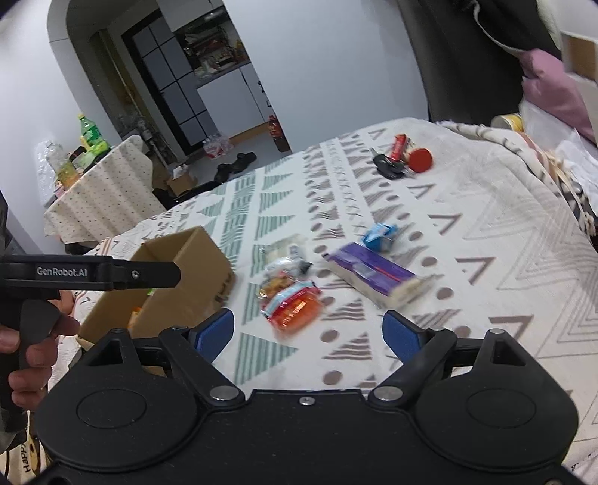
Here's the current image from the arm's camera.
**Question:** I'm wondering how far point (317, 92) is from point (168, 304). Give it in centimeters.
**Answer:** approx. 145.7cm

**Question:** I'm wondering how far point (285, 337) is from point (283, 255). Give it in centimeters.
**Answer:** approx. 11.3cm

**Question:** I'm wondering how far point (101, 111) is from point (476, 209). Give it in centimeters.
**Answer:** approx. 225.9cm

**Question:** Camera-to-point (285, 337) range (centimeters)?
**Answer:** approx. 29.3cm

**Question:** Which is at a greater distance from the camera, point (168, 304) or point (317, 92)?
**Answer:** point (317, 92)

